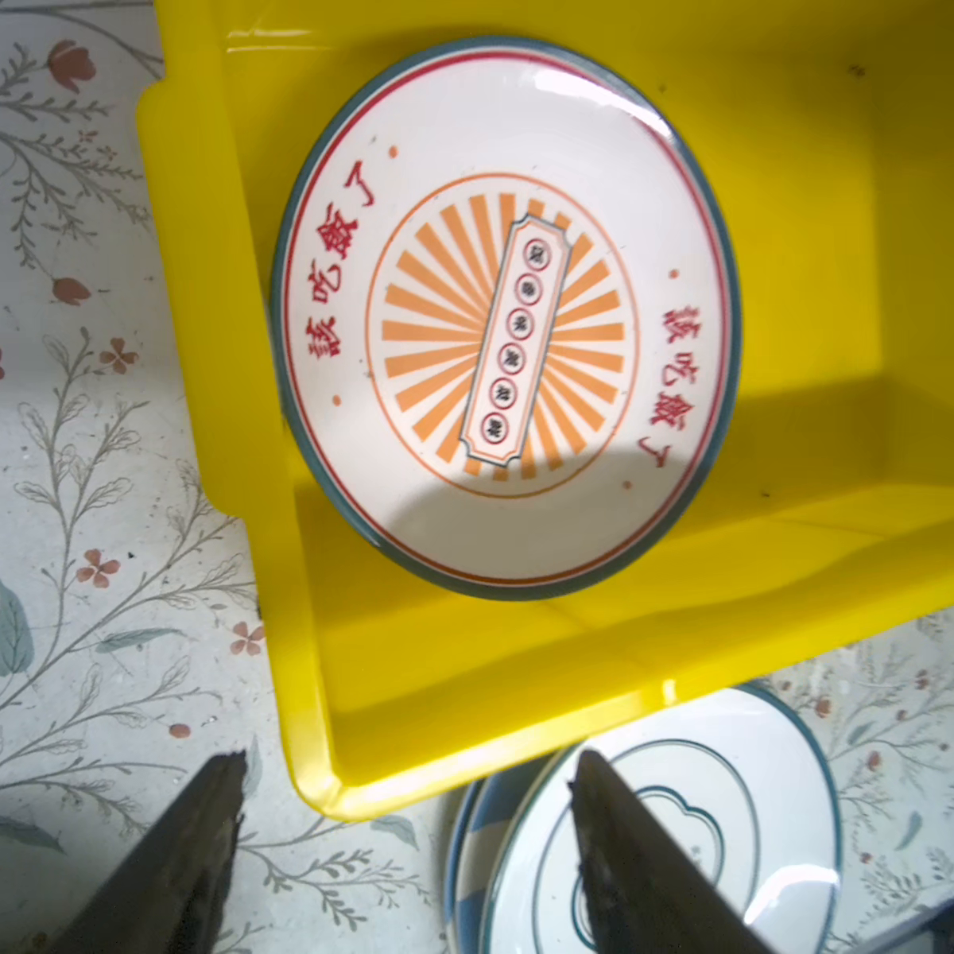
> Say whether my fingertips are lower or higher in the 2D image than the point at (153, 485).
lower
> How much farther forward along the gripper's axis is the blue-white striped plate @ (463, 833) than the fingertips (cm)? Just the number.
8.5
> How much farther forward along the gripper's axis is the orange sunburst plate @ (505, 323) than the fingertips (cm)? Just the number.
16.4
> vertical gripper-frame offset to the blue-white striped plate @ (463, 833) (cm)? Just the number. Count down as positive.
15.2
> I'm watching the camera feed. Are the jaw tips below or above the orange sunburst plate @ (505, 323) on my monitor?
below
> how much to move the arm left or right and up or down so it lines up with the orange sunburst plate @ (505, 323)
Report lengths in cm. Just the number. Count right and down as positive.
(4.6, -4.1)
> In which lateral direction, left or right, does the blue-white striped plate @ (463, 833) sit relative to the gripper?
right
